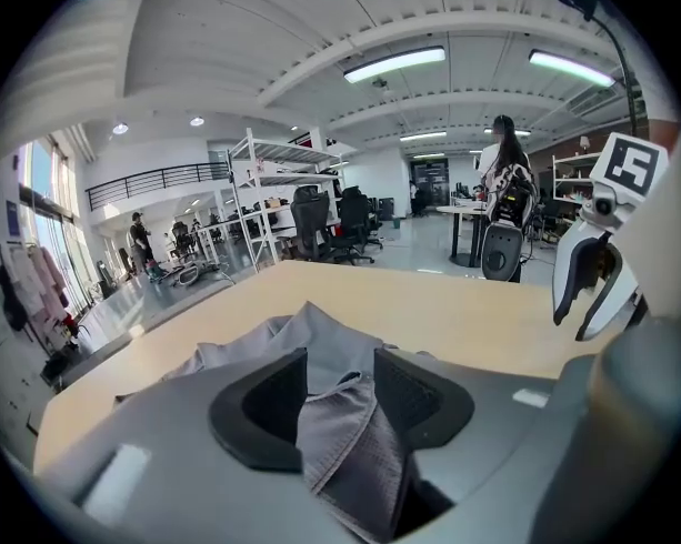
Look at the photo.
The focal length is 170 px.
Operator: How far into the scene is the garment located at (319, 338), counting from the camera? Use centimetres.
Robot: approximately 24.8 cm
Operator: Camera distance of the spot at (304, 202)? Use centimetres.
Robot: approximately 161.5 cm
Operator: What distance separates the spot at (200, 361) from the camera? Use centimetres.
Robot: approximately 21.5 cm
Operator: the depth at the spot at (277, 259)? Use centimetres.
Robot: approximately 199.9 cm
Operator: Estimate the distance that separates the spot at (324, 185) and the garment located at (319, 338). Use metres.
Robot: approximately 3.637 m
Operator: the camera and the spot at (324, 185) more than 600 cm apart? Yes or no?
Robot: no
